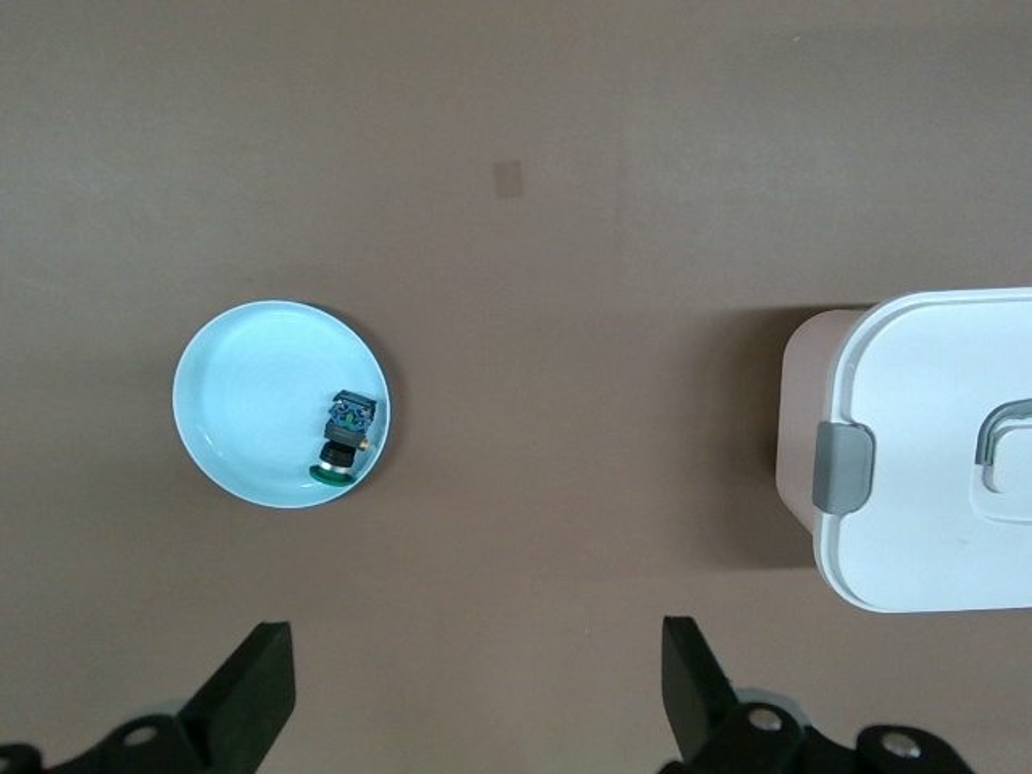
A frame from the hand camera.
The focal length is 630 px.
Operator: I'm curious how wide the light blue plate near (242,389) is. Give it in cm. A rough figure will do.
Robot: approx. 19 cm
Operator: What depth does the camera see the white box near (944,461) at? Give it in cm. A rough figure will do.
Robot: approx. 43 cm
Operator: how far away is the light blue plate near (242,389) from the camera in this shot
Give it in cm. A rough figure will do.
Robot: approx. 55 cm
